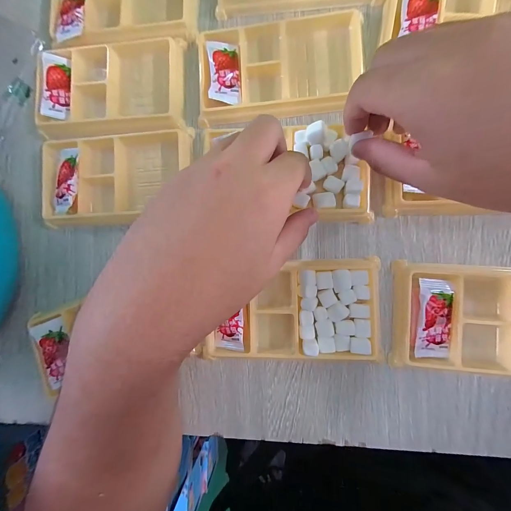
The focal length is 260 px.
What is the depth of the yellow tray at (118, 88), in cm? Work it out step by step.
Edge pixels: (35, 96), (184, 81)
Actual size ~ 13.0 cm
Size in pixels = sqrt((184 - 35)**2 + (96 - 81)**2) = 150 px
Distance from the camera = focal length * actual size / size in pixels = 260 * 13.0 / 150 = 22.5 cm
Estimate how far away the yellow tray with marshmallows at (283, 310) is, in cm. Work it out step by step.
Edge pixels: (202, 343), (381, 343)
Actual size ~ 13.8 cm
Size in pixels = 381 - 202 = 179 px
Distance from the camera = focal length * actual size / size in pixels = 260 * 13.8 / 179 = 20.0 cm
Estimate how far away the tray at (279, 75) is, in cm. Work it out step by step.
Edge pixels: (199, 83), (363, 57)
Actual size ~ 13.4 cm
Size in pixels = sqrt((363 - 199)**2 + (83 - 57)**2) = 166 px
Distance from the camera = focal length * actual size / size in pixels = 260 * 13.4 / 166 = 21.0 cm
